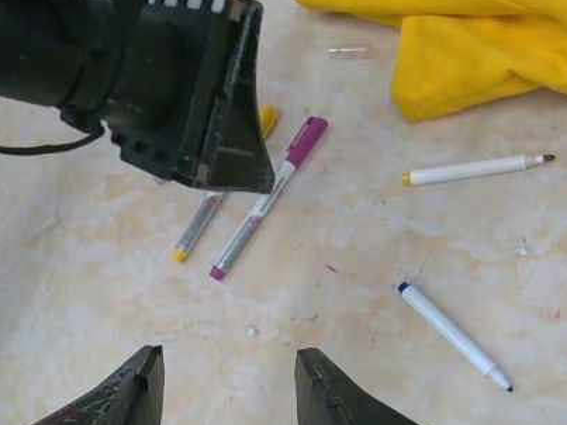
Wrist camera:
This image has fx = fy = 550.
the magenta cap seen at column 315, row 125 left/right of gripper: right
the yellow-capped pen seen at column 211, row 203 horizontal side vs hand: left
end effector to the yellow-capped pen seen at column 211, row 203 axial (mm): 238
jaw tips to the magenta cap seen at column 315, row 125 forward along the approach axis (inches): 10.5
